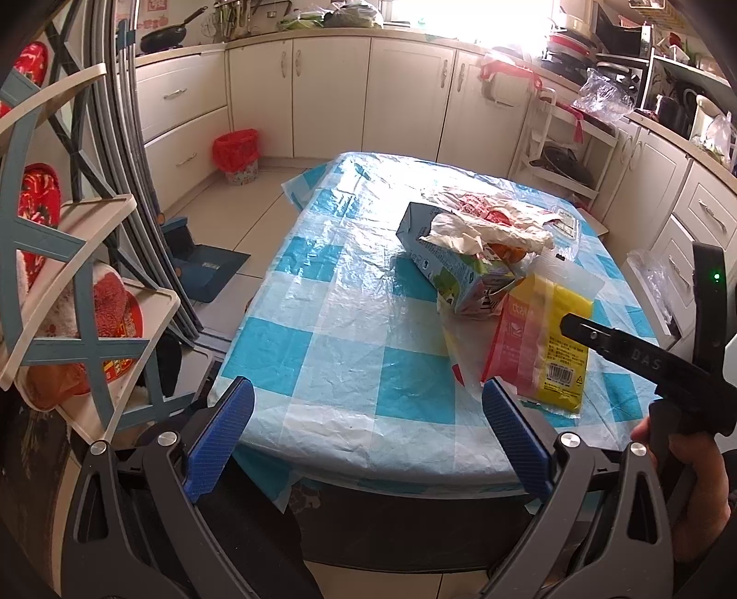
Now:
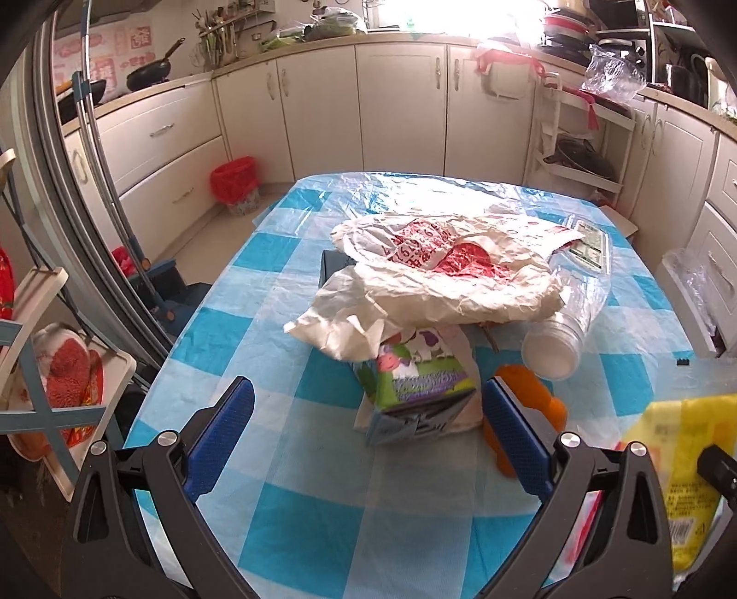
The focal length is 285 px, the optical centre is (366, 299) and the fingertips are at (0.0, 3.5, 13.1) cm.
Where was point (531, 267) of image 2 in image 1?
[534, 227]
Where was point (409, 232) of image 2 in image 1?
[466, 200]
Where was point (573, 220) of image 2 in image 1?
[555, 208]
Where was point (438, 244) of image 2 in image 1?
[482, 209]
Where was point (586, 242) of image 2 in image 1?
[563, 222]
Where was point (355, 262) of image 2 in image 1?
[444, 210]
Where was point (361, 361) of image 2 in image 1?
[473, 253]
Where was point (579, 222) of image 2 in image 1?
[559, 210]
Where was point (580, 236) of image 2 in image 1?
[560, 218]
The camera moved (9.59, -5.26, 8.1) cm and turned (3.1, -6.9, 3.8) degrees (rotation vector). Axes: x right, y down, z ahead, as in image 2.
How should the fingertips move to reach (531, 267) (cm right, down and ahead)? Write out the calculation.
In image 1: (534, 227)
Lens distortion: too large to triangulate
Estimated depth ≈ 14.5 cm
Right of the camera ≈ 9.6 cm
Down from the camera ≈ -1.8 cm
From the fingertips = (right, down, depth) - fingertips = (9.6, -1.8, 14.5) - (0.0, 3.5, 13.1) = (9.6, -5.3, 1.4) cm
Between the fingers? no
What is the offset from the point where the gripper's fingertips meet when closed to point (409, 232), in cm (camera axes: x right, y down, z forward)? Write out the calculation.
In image 1: (466, 200)
Lens distortion: too large to triangulate
Estimated depth ≈ 16.9 cm
Right of the camera = (x - centre x) × depth / focal length = (409 - 366) × 16.9 / 285 = 2.5 cm
Down from the camera = (y - centre y) × depth / focal length = (232 - 299) × 16.9 / 285 = -4.0 cm
From the fingertips = (right, down, depth) - fingertips = (2.5, -4.0, 16.9) - (0.0, 3.5, 13.1) = (2.5, -7.5, 3.8) cm
Between the fingers? no
